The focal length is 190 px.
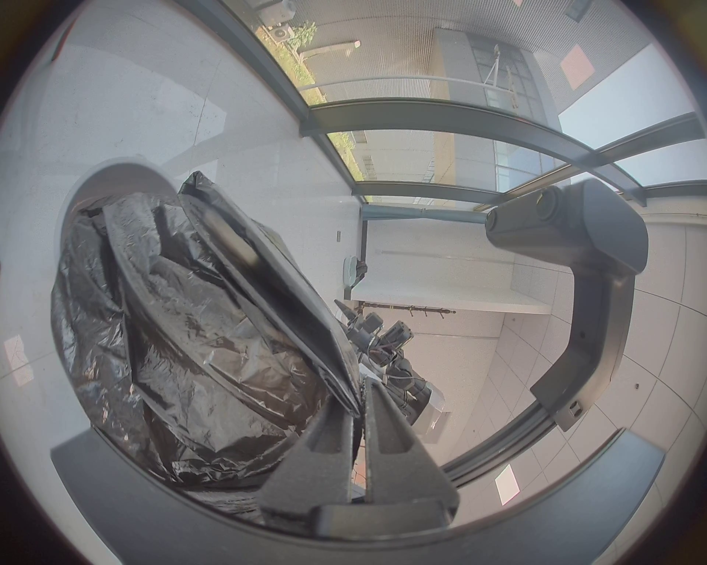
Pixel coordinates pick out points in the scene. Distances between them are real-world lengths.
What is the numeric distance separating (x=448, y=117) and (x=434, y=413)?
1.344 m

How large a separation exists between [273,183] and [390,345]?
0.880m

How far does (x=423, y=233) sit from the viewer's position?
10.350 ft

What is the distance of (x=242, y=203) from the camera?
0.653 m

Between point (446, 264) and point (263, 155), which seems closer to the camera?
point (263, 155)

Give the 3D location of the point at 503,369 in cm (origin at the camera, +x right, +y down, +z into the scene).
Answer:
(266.5, 154.7, 266.2)

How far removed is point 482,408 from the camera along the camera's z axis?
2.856m

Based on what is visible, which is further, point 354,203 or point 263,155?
point 354,203

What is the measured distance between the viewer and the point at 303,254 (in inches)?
48.71

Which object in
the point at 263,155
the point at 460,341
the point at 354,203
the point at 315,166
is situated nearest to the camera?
the point at 263,155

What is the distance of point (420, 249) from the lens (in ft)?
10.464

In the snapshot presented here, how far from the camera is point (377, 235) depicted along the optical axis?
3.366 m

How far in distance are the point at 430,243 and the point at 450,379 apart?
2596 mm

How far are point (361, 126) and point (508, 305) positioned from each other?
2.676 meters

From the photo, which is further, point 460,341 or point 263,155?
point 460,341

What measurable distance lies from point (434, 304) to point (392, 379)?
2.103 meters

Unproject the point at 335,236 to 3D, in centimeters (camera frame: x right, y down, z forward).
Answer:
(-18.1, -46.9, 189.7)

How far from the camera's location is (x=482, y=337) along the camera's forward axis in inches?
122.69

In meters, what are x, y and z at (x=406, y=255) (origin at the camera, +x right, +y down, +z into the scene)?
(0.923, -0.478, 3.264)

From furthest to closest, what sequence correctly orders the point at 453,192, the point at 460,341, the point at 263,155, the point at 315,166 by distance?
1. the point at 460,341
2. the point at 453,192
3. the point at 315,166
4. the point at 263,155

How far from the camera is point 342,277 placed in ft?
7.604

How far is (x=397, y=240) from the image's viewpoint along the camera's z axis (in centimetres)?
327.6

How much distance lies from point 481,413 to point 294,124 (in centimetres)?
488.3
